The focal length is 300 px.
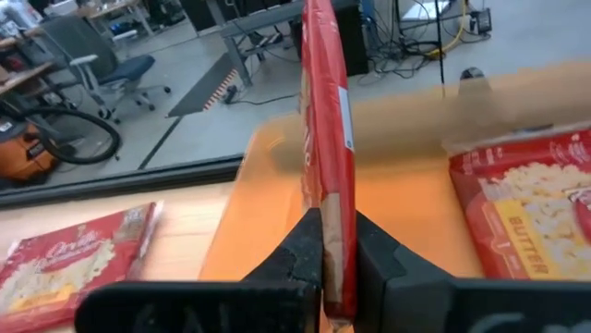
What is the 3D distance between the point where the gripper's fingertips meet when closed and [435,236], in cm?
11.5

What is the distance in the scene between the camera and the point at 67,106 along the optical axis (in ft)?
9.413

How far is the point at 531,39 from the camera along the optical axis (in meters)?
1.960

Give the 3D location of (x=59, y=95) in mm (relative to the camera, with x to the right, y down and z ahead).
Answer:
(-2469, -754, 3097)

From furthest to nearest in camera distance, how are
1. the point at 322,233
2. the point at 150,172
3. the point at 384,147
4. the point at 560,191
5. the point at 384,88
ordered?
1. the point at 384,88
2. the point at 150,172
3. the point at 384,147
4. the point at 560,191
5. the point at 322,233

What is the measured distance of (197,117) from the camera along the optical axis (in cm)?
239.6

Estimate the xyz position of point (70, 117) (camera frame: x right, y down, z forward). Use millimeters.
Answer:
(-2147, -477, 2827)

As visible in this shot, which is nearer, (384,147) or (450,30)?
(384,147)

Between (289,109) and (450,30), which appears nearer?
(289,109)

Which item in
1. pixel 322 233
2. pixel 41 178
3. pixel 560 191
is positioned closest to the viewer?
pixel 322 233

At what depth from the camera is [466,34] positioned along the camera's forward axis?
2261mm

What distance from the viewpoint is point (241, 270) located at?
0.570ft

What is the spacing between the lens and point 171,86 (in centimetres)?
315.5

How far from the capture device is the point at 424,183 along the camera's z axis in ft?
0.731

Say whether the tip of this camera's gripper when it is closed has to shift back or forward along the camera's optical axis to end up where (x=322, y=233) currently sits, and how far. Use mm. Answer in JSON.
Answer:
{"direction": "back", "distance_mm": 28}

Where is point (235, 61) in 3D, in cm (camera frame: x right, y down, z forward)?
(-50.8, -88.4, 248.8)

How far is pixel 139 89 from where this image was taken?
3032 mm

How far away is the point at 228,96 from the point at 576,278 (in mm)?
2536

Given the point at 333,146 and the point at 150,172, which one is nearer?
the point at 333,146

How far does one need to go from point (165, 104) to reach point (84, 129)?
2.735 feet

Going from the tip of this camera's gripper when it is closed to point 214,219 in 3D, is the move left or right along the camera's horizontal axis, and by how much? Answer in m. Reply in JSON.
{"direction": "left", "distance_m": 0.082}

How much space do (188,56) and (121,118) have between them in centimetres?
135.8

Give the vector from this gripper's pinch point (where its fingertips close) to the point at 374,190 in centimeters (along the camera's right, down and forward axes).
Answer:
(5.0, -0.1, 12.4)

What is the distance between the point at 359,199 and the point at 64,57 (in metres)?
3.195

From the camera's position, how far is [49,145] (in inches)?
91.75

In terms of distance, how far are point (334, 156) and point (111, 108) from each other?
11.183 feet

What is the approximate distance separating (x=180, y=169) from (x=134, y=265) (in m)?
0.105
